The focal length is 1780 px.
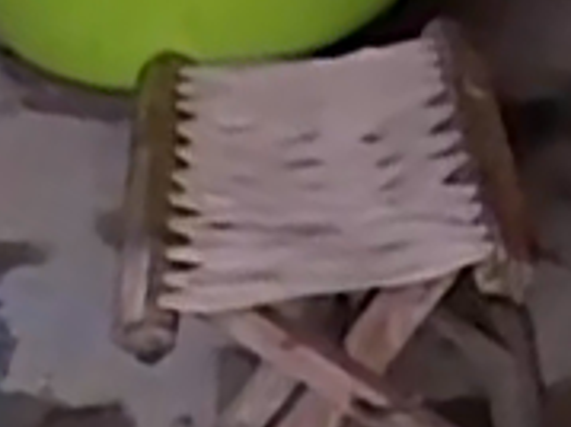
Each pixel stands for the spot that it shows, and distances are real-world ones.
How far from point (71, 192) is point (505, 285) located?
759 millimetres

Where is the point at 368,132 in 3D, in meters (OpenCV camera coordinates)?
(0.050, -0.050, 1.091)

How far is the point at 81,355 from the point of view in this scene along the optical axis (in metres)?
1.388

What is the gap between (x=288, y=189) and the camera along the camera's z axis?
3.450ft

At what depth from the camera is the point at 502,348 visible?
1.235 meters

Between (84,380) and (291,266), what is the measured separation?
0.413 meters

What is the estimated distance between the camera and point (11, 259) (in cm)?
152.7

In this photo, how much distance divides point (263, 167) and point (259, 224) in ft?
0.171

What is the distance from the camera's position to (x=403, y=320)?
1.062 meters

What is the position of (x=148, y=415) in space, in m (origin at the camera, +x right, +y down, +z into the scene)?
(-0.101, 0.150, 1.338)

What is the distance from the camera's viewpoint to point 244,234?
40.32 inches

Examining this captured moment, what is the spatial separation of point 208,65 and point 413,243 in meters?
0.260

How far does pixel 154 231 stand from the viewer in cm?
103.9

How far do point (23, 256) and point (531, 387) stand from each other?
0.479 meters

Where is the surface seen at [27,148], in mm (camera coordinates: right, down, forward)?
(-236, -59, 1698)

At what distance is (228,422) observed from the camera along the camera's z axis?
1.247m

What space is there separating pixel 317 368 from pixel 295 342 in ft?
0.072

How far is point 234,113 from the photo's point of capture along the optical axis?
111.0 cm

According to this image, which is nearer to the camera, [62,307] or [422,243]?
[422,243]
